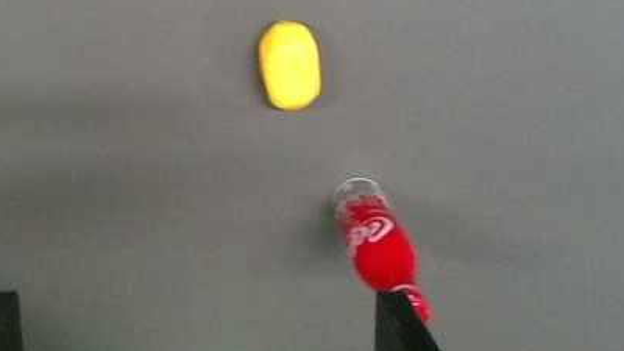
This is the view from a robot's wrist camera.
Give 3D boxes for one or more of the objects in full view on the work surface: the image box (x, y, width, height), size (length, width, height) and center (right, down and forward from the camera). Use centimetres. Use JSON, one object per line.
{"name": "yellow oval object", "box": [259, 20, 62, 91], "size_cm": [7.6, 5.1, 4.2], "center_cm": [-2.1, -10.1, 53.6]}

